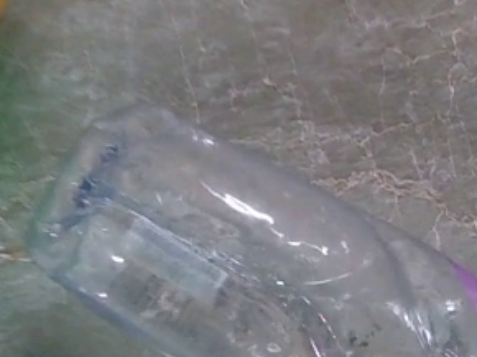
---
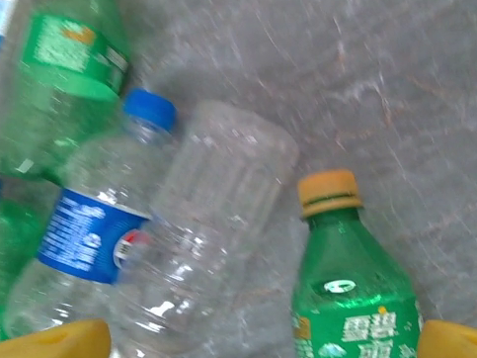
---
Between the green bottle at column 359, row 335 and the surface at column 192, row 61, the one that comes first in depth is the green bottle at column 359, row 335.
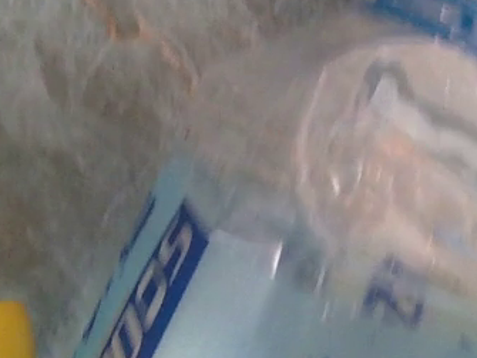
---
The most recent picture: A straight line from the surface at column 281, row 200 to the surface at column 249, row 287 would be 0.01 m long.
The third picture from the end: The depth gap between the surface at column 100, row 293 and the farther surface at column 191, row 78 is 0.05 m.
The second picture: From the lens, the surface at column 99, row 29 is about 0.25 m away.
